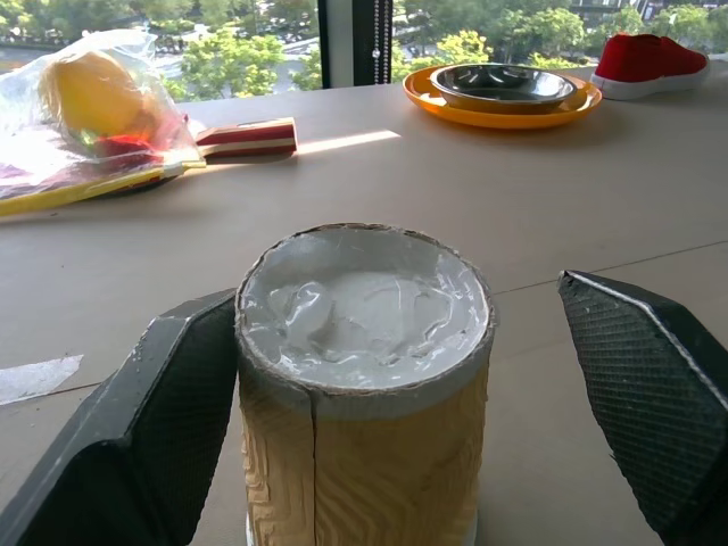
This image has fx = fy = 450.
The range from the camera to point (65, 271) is 0.239 meters.
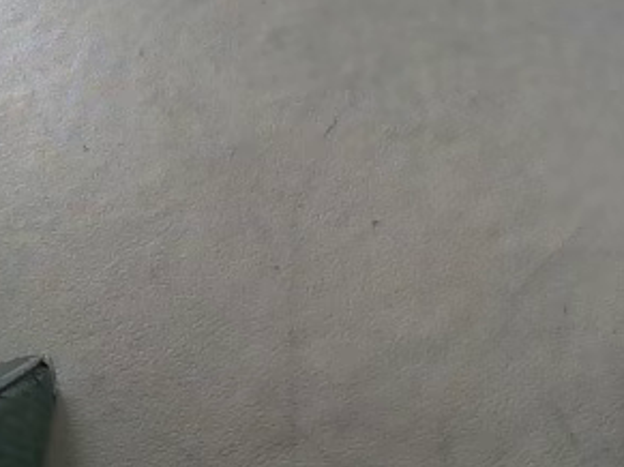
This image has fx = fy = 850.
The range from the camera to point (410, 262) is 0.117 meters.
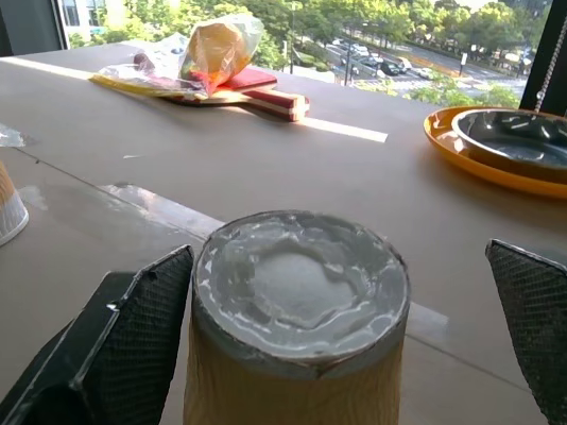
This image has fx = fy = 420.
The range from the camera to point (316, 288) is 0.087 meters.
